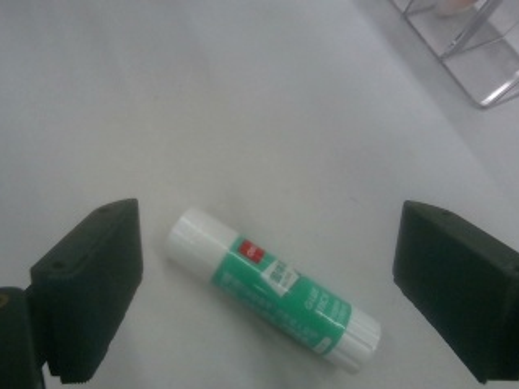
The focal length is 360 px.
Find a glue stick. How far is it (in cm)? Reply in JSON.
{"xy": [274, 288], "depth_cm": 14.4}
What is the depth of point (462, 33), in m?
0.210
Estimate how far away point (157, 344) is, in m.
0.156
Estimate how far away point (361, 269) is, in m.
0.177
